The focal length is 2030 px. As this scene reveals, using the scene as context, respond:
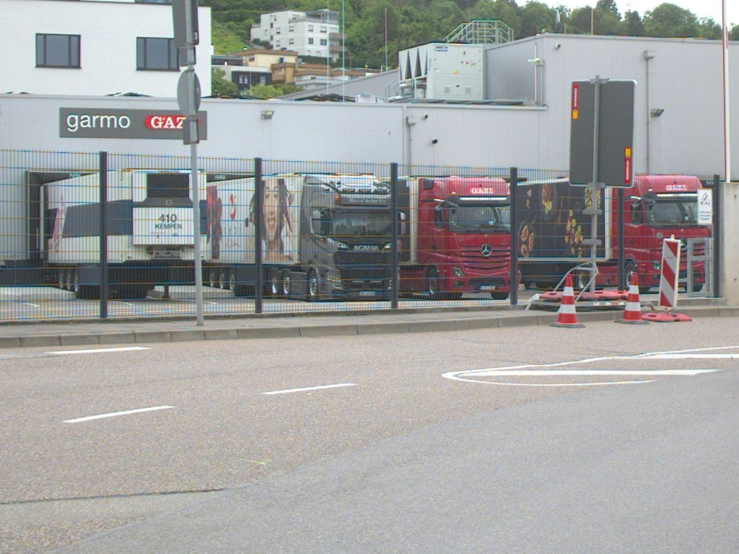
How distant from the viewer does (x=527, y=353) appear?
23.7m

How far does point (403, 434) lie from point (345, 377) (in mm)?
4893

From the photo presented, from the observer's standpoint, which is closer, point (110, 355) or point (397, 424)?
point (397, 424)

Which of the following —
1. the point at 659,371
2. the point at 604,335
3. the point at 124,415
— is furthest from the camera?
the point at 604,335

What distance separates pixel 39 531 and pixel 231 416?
573 cm

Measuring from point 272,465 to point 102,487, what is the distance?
63.1 inches

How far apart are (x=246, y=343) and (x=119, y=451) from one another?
33.0 ft

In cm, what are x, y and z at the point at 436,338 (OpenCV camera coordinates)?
(85, 77, 2578)

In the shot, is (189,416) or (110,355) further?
(110,355)

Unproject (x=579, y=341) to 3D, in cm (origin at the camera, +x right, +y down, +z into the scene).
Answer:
(269, 82, 2598)

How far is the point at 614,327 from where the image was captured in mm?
28822

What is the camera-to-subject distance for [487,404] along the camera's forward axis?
1777 cm

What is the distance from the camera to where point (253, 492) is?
465 inches

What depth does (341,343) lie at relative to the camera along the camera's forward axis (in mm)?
24311

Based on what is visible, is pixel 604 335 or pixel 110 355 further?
pixel 604 335

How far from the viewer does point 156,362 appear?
68.8 ft

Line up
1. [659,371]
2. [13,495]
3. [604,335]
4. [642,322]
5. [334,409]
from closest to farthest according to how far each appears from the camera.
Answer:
[13,495] → [334,409] → [659,371] → [604,335] → [642,322]

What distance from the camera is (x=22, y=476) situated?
40.4 feet

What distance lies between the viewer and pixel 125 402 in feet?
55.1

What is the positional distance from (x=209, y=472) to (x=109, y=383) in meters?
5.94

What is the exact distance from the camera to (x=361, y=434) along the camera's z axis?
49.4 feet

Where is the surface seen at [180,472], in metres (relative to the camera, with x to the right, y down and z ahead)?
(-1.18, 1.21, 12.70)

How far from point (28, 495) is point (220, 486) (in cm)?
121
